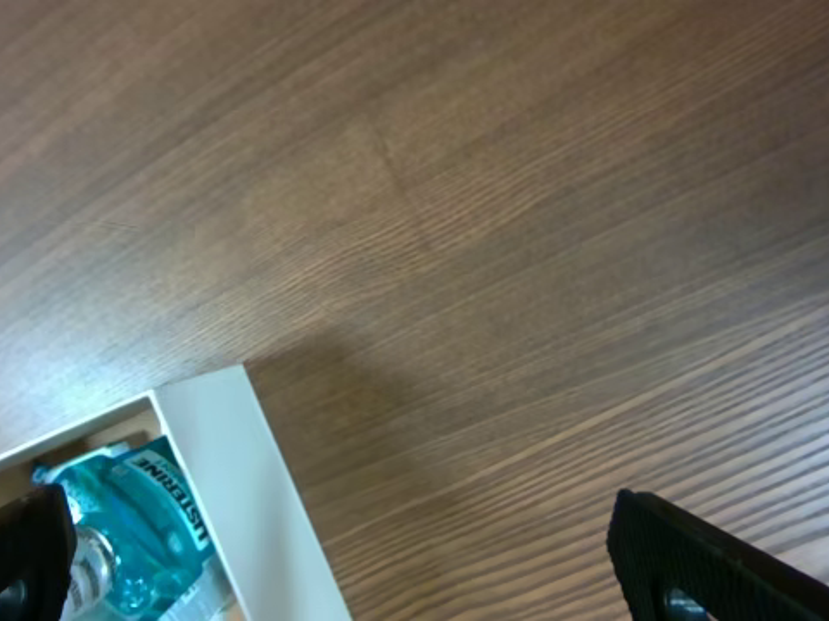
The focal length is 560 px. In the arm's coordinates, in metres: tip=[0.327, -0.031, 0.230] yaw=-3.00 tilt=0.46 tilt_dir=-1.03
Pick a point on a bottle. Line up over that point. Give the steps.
Bottle: at (137, 508)
Going straight down, the gripper lands at: (436, 364)
Gap right in the image ≈ -0.121 m
Gap up in the image ≈ -0.053 m
Image right, in the arm's axes = (cos(yaw), sin(yaw)) = (cos(-3.00), sin(-3.00)) = (-0.990, -0.141)
Image up, in the arm's axes = (-sin(yaw), cos(yaw)) = (0.141, -0.990)
Move = gap right × image right + gap up × image up = -0.121 × (-0.990, -0.141) + (-0.053) × (0.141, -0.990) = (0.112, 0.070) m
New position = tip + move = (0.327, -0.031) + (0.112, 0.070) = (0.439, 0.039) m
Distance to move = √(0.112² + 0.070²) = 0.132 m
Lined up already (within 0.02 m)? 0.132 ≥ 0.02, so no
